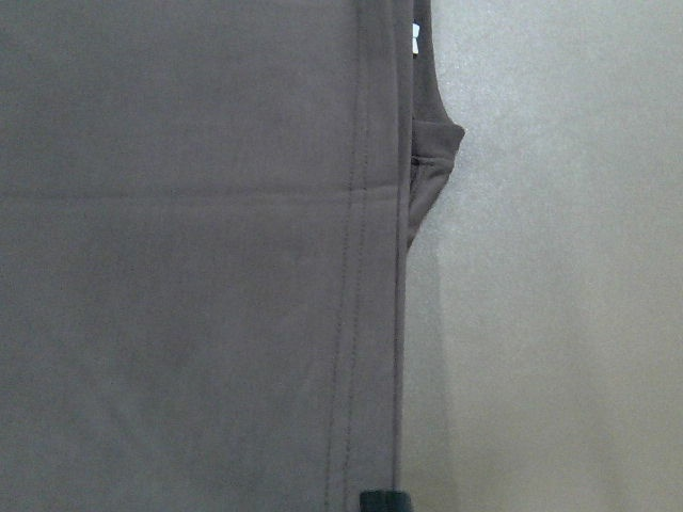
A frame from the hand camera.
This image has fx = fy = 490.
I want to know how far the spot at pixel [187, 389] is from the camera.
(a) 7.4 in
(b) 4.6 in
(a)
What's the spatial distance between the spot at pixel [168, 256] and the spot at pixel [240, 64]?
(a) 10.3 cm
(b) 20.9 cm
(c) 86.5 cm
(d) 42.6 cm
(a)
